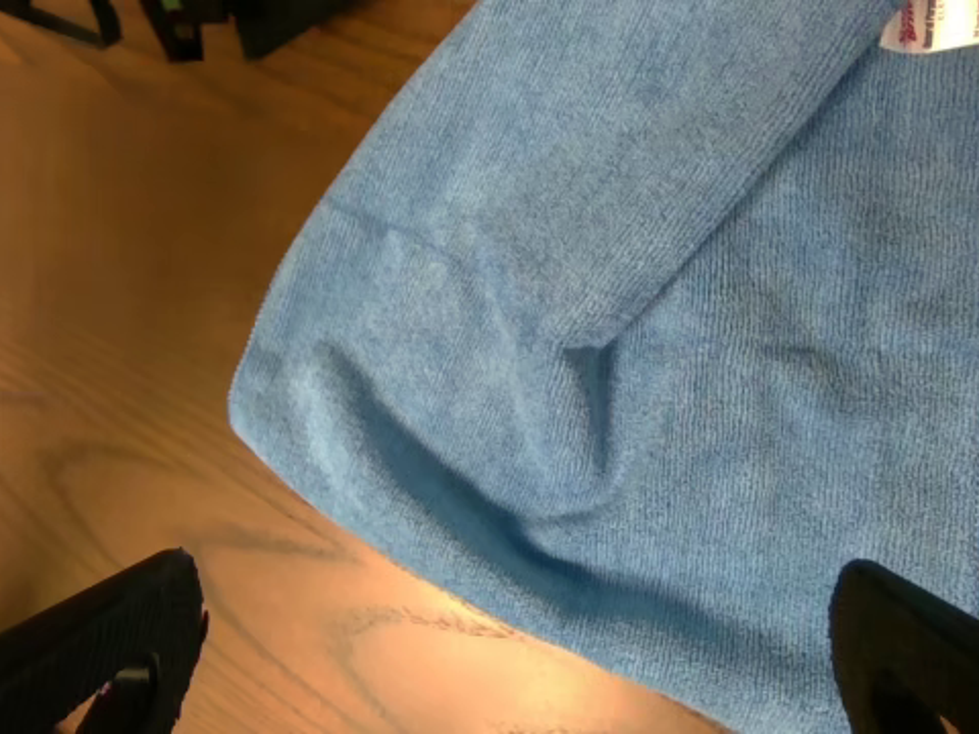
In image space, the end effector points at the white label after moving up.
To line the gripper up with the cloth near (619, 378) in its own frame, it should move 4 cm right and 4 cm down.
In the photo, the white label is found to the right of the gripper.
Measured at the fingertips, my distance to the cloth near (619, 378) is 16 cm.
